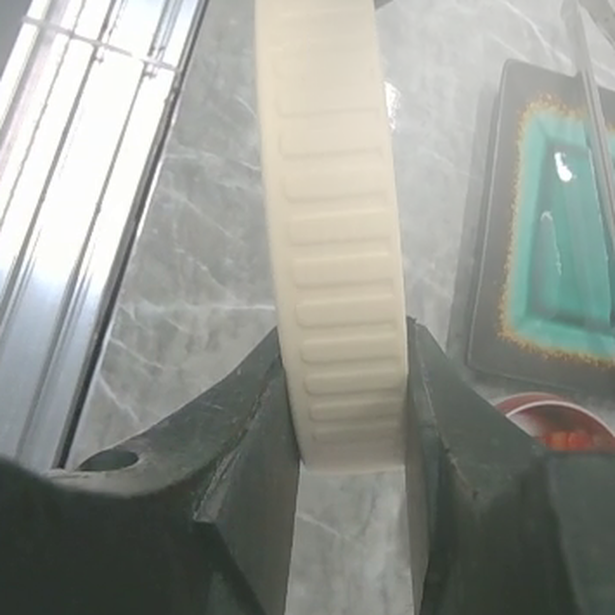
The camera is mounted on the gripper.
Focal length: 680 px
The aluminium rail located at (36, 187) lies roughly 291 mm from the fingertips.
